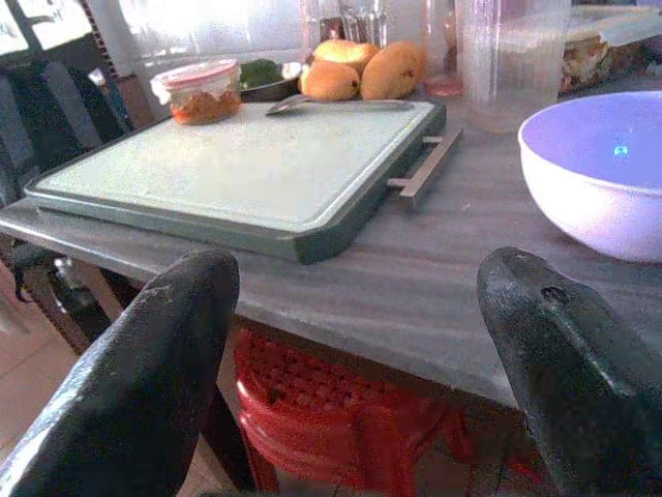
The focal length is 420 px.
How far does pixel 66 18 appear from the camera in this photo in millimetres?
1046

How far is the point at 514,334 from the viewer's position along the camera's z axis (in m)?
0.079

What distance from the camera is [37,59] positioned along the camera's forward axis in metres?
0.936

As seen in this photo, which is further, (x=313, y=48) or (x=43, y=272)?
(x=43, y=272)

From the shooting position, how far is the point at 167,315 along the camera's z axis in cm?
6.7

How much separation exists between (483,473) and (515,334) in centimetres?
87.0

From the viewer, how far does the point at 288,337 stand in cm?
25.6

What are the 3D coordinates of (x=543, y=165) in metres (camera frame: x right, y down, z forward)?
(0.103, -0.041, 0.206)

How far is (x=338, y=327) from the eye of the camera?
0.226 m

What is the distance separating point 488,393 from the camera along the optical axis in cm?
18.8

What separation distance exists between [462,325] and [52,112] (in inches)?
38.82

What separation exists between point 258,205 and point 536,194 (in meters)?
0.188

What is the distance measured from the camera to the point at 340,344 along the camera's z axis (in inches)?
8.98

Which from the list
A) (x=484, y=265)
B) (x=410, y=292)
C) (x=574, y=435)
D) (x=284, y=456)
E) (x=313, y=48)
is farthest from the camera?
(x=313, y=48)

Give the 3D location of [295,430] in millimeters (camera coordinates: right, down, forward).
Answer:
(-42, 203, 468)

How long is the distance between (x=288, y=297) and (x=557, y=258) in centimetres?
15.7

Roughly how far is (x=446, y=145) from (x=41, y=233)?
378 mm

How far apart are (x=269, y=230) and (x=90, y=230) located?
0.643 ft

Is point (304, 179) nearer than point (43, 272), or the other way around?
point (304, 179)

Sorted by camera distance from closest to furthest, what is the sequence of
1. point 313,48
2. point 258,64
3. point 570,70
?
point 570,70 → point 258,64 → point 313,48

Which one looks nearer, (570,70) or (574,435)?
(574,435)

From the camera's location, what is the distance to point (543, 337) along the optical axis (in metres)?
0.069

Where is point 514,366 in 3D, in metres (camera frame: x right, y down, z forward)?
(0.034, 0.022, 0.079)
